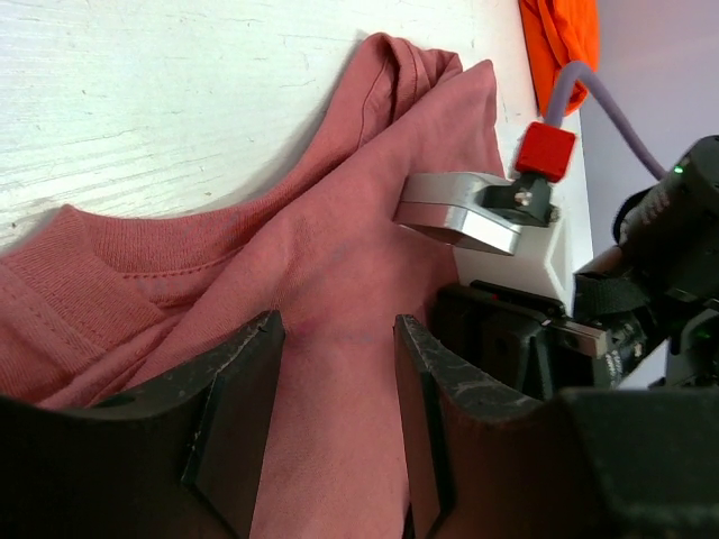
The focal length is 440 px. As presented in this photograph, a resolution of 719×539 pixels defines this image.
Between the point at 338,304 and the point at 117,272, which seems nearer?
the point at 117,272

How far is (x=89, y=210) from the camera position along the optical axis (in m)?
0.115

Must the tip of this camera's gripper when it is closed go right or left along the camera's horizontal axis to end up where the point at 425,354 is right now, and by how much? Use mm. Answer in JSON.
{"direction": "right", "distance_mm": 23}

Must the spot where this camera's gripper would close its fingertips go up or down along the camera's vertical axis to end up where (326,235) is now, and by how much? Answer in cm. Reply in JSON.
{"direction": "up", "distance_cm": 3.1}

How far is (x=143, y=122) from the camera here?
127 mm

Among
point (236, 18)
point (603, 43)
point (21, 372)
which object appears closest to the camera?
point (21, 372)

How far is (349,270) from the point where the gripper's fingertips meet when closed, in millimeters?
31

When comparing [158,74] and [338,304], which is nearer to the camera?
[158,74]

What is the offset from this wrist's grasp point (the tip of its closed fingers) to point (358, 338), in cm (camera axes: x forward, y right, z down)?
(2.8, 0.9, 0.9)

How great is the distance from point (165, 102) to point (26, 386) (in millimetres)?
86

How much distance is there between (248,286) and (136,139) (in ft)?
0.174

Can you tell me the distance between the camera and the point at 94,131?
0.382 feet

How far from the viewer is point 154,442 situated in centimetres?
6.0

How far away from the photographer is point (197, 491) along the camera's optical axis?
0.251 feet

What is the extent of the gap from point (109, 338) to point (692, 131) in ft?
2.220

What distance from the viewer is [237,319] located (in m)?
0.135

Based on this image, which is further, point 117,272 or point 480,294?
point 480,294

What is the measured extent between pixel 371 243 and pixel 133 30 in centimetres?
10.7

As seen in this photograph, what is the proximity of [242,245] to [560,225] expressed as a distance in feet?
0.400

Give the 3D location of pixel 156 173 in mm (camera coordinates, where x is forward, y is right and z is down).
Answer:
(130, -57, -30)

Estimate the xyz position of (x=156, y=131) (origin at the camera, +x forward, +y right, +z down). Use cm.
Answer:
(13.0, -5.7, -4.2)

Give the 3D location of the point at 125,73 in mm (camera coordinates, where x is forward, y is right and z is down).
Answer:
(123, -63, -56)

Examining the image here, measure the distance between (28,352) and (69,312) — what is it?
1.2 centimetres

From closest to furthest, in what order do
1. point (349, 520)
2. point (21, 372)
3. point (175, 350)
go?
1. point (21, 372)
2. point (175, 350)
3. point (349, 520)

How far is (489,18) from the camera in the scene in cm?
33.1

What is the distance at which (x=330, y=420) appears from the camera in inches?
6.53

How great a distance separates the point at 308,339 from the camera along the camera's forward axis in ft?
0.529
